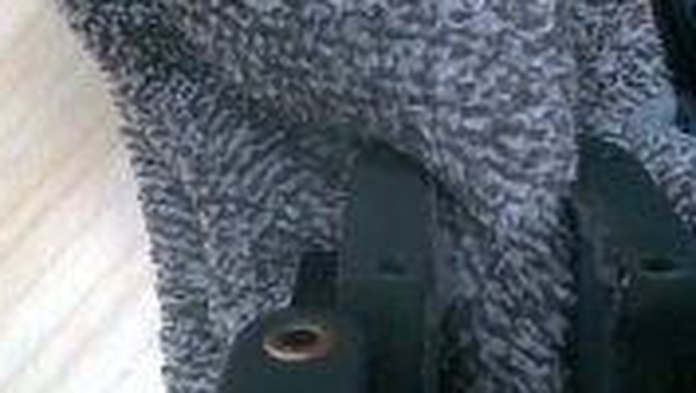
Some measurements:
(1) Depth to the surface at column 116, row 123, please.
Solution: 13.8 cm
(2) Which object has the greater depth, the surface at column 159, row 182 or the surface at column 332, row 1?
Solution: the surface at column 159, row 182
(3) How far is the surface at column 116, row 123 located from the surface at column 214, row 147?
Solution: 4.3 cm
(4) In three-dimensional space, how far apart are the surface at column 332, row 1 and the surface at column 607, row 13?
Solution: 3.5 cm
